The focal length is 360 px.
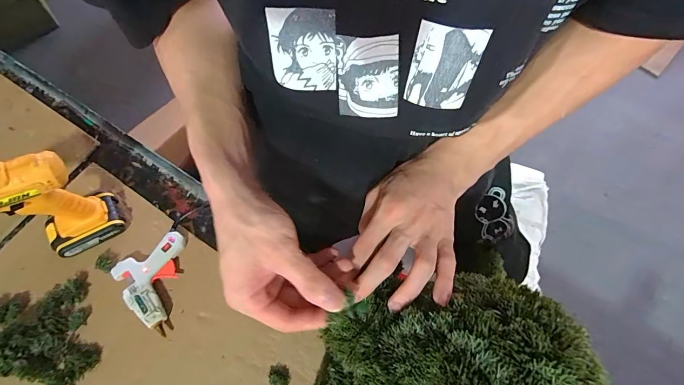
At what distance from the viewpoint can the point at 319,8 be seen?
0.849 feet

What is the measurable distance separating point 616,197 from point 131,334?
2.082 m

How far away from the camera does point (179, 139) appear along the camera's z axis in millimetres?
1138

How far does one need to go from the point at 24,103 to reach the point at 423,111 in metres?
0.798

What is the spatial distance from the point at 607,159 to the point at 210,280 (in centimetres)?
211.1

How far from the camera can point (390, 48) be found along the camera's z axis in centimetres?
26.9

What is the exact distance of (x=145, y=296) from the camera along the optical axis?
52.4cm

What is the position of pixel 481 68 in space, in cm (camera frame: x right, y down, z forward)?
(9.7, -8.7, 26.7)

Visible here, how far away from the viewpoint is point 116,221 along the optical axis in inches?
22.25

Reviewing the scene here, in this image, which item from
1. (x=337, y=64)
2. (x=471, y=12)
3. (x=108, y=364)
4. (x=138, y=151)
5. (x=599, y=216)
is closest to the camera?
(x=471, y=12)

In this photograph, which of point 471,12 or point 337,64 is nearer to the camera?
point 471,12

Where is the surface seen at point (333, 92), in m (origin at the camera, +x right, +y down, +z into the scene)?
(-0.009, -0.084, 0.307)

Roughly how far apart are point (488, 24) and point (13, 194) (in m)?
0.519

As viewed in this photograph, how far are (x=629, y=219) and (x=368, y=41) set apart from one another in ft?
6.501

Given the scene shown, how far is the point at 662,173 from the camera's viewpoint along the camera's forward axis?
6.344ft

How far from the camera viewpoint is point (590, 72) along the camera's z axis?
338mm

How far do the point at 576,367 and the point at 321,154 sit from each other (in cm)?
26.7

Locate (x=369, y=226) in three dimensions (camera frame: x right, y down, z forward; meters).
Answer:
(0.023, 0.030, 0.334)

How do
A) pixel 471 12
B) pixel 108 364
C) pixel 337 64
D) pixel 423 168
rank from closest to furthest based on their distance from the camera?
pixel 471 12, pixel 337 64, pixel 423 168, pixel 108 364

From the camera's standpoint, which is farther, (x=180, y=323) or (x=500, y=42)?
(x=180, y=323)

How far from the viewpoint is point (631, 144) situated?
202.8 cm

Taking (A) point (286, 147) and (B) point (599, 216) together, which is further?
(B) point (599, 216)

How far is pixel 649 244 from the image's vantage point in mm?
1708
